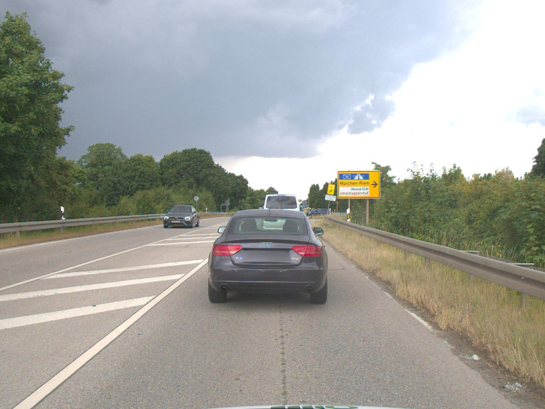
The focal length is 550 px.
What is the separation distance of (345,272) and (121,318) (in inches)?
242

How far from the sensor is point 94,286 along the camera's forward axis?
10047 millimetres

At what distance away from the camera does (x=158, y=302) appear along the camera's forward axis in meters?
8.41

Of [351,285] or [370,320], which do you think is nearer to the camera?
[370,320]

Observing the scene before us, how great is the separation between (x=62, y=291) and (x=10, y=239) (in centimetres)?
1188

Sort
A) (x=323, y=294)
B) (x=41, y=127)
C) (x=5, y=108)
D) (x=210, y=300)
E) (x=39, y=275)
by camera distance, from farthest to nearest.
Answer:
1. (x=41, y=127)
2. (x=5, y=108)
3. (x=39, y=275)
4. (x=210, y=300)
5. (x=323, y=294)

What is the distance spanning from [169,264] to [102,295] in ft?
15.4

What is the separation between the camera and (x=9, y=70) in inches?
859

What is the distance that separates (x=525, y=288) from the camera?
643cm

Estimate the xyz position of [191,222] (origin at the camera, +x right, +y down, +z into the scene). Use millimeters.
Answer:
(-5261, 1093, 35760)

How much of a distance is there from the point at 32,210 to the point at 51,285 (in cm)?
1660

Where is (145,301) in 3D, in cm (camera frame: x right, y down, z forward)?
(-196, 143, 857)

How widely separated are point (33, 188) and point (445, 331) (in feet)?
75.5

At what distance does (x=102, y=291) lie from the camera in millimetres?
9486

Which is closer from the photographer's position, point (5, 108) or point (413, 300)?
point (413, 300)

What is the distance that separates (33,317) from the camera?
7317 millimetres

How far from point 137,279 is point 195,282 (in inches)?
46.7

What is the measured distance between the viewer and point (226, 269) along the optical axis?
24.8ft

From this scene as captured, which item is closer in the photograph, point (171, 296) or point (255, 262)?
point (255, 262)

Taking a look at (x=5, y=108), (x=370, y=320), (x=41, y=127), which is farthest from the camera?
(x=41, y=127)

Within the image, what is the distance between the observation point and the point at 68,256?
15.7m

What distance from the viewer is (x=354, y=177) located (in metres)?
30.9

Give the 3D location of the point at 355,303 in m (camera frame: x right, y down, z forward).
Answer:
(1.28, 1.45, 8.43)
